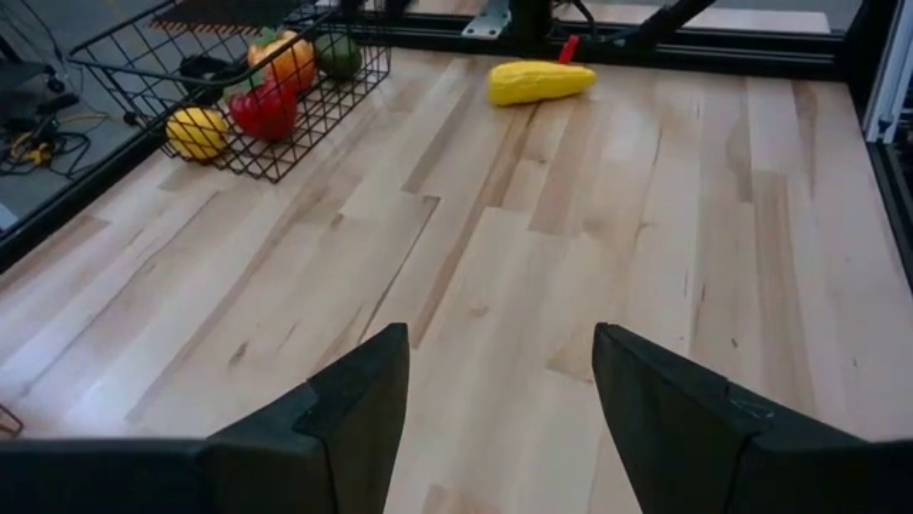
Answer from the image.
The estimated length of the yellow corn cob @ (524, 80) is 118 millimeters.
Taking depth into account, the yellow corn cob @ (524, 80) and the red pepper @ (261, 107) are 281 millimeters apart.
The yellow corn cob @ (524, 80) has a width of 39 millimeters.
